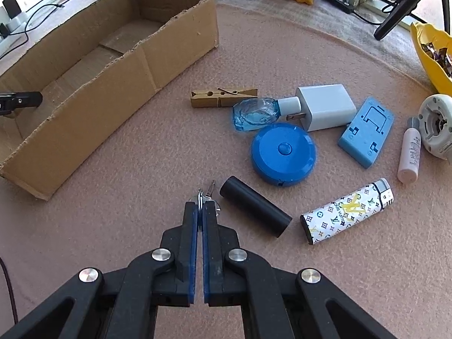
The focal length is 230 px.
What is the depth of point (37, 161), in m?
0.15
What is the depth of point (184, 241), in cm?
8.8
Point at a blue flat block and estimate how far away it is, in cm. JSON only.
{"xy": [367, 131], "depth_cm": 16.5}
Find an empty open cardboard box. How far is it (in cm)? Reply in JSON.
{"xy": [160, 62], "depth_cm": 19.6}
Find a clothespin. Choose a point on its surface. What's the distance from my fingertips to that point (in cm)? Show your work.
Where the fingertips would meet: pixel (201, 212), depth ≈ 12.9 cm
Clothespin: pixel (223, 96), depth ≈ 19.7 cm
Forward = object depth − fingertip depth = 19.7 − 12.9 = 6.8 cm
Right of the fingertips ≈ 2.0 cm
Down from the fingertips ≈ -8.1 cm
Total distance = √(forward² + right² + down²) = √(6.8² + 2.0² + (-8.1)²) = 10.8 cm
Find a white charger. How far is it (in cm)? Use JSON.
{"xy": [325, 107], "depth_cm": 16.6}
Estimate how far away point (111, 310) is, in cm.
5.9
